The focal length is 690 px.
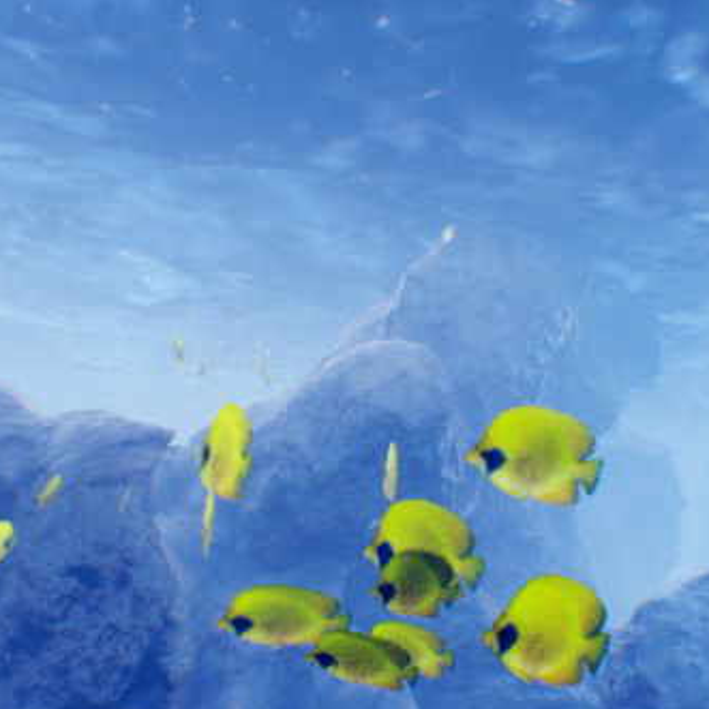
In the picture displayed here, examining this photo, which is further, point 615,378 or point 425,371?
point 615,378

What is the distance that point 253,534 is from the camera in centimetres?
1048

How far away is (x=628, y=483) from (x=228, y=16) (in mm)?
28024

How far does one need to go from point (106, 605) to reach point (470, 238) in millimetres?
12301

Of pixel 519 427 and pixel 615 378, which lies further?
pixel 615 378

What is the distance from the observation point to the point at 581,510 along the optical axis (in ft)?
103

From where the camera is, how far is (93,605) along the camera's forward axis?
6.98 metres

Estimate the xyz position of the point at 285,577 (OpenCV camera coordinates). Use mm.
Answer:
(-1062, 3462, 10608)

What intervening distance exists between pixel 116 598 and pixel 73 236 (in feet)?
53.2

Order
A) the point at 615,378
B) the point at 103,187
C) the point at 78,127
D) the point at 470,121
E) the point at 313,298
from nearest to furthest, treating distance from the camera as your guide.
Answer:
the point at 470,121
the point at 78,127
the point at 103,187
the point at 313,298
the point at 615,378

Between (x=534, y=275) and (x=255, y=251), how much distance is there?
8427 mm

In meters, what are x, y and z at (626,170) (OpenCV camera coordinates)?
(5.51, -3.72, 13.90)

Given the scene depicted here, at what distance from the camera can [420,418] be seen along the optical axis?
1106cm

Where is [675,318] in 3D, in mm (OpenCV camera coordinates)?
(10907, -1217, 23255)

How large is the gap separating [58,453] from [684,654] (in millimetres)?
8230

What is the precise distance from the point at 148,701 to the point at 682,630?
22.6 feet

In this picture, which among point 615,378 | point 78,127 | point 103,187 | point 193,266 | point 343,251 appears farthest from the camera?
point 615,378

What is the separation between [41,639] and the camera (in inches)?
268

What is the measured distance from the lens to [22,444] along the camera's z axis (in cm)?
836

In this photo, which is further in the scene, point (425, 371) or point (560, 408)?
point (560, 408)

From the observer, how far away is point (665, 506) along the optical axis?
107 feet

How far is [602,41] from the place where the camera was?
10.3m

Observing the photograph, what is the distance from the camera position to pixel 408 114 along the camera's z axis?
41.5 ft
